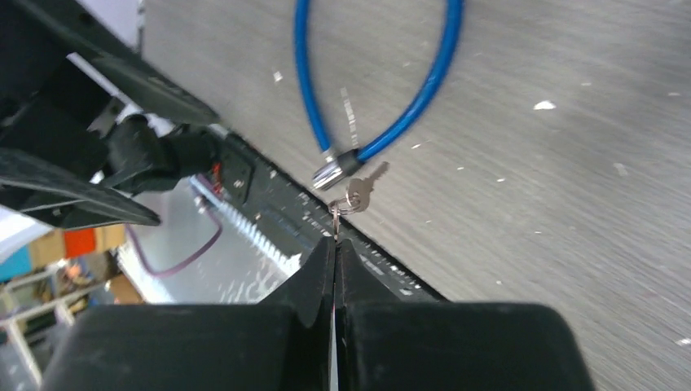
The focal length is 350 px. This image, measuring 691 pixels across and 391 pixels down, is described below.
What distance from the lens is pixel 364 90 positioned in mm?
338

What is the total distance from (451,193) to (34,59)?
0.972ft

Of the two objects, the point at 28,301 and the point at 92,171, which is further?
the point at 28,301

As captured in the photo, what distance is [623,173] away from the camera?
0.232 meters

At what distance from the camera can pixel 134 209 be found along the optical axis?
0.176m

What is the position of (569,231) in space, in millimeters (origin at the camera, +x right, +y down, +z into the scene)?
(171, 24, 261)

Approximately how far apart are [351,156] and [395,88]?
0.075 metres

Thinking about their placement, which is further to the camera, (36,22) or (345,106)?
(345,106)

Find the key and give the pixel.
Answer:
(363, 187)

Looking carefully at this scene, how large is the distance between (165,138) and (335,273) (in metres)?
0.442

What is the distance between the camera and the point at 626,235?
0.240 metres

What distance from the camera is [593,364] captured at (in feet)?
0.902

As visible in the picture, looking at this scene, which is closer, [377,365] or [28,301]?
[377,365]

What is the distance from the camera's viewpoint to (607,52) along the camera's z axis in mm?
221

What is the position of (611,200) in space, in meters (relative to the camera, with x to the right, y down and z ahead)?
(0.186, 0.001, 0.240)

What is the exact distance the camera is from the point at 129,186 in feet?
1.366

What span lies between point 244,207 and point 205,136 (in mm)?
115

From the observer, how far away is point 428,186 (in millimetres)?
323
